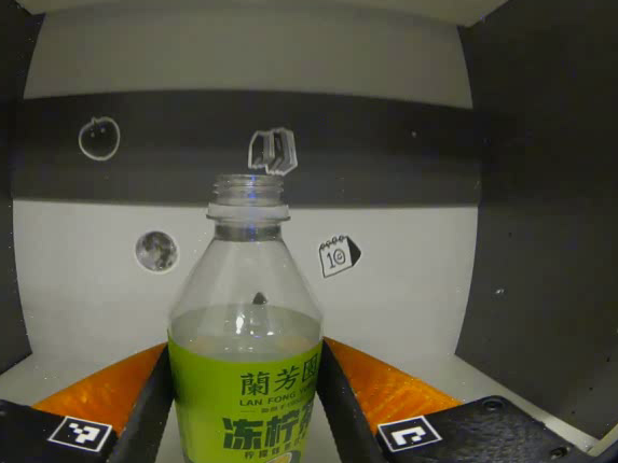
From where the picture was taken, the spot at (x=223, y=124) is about 11.2 inches away.
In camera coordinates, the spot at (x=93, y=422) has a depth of 2.7 inches.
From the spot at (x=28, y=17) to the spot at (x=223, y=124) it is 10.1 inches.
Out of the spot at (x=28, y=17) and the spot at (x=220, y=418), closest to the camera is the spot at (x=220, y=418).
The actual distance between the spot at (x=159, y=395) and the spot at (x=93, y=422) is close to 1.6 inches.
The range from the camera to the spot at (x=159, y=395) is 4.3 inches.
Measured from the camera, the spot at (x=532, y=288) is 10.2 inches away.
